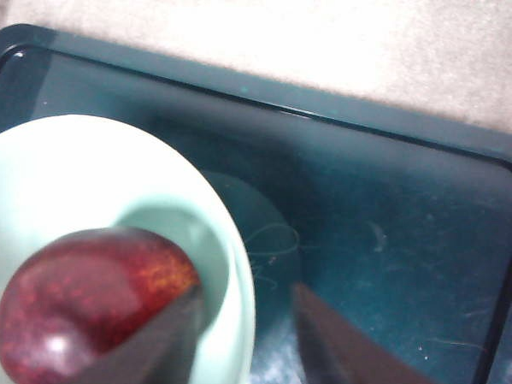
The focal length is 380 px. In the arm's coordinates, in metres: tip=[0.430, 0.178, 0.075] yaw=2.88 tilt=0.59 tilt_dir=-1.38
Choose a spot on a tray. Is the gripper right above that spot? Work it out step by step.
Tray: at (374, 222)
Going straight down, the gripper lands at: (248, 296)
Gap right in the image ≈ 0.042 m
Gap up in the image ≈ 0.027 m
Image right, in the arm's axes = (cos(yaw), sin(yaw)) = (cos(2.88), sin(2.88)) = (-0.966, 0.259)
Image up, in the arm's axes = (-sin(yaw), cos(yaw)) = (-0.259, -0.966)
Move = gap right × image right + gap up × image up = 0.042 × (-0.966, 0.259) + 0.027 × (-0.259, -0.966) = (-0.048, -0.015) m
New position = tip + move = (0.430, 0.178) + (-0.048, -0.015) = (0.382, 0.163) m
Distance to move = √((-0.048)² + (-0.015)²) = 0.050 m
Lined up (within 0.02 m)? 0.050 ≥ 0.02, so no
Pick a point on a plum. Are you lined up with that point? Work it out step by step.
Plum: at (92, 303)
Going straight down, the gripper lands at: (248, 296)
Gap right in the image ≈ -0.039 m
Gap up in the image ≈ -0.001 m
Image right, in the arm's axes = (cos(yaw), sin(yaw)) = (cos(2.88), sin(2.88)) = (-0.966, 0.259)
Image up, in the arm's axes = (-sin(yaw), cos(yaw)) = (-0.259, -0.966)
Move = gap right × image right + gap up × image up = -0.039 × (-0.966, 0.259) + (-0.001) × (-0.259, -0.966) = (0.038, -0.009) m
New position = tip + move = (0.430, 0.178) + (0.038, -0.009) = (0.468, 0.169) m
Distance to move = √(0.038² + (-0.009)²) = 0.039 m
Lined up (within 0.02 m)? 0.039 ≥ 0.02, so no
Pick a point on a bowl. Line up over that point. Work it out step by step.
Bowl: at (34, 197)
Going straight down, the gripper lands at: (248, 296)
Gap right in the image ≈ -0.081 m
Gap up in the image ≈ 0.034 m
Image right, in the arm's axes = (cos(yaw), sin(yaw)) = (cos(2.88), sin(2.88)) = (-0.966, 0.259)
Image up, in the arm's axes = (-sin(yaw), cos(yaw)) = (-0.259, -0.966)
Move = gap right × image right + gap up × image up = -0.081 × (-0.966, 0.259) + 0.034 × (-0.259, -0.966) = (0.069, -0.054) m
New position = tip + move = (0.430, 0.178) + (0.069, -0.054) = (0.499, 0.124) m
Distance to move = √(0.069² + (-0.054)²) = 0.088 m
Lined up already (within 0.02 m)? 0.088 ≥ 0.02, so no
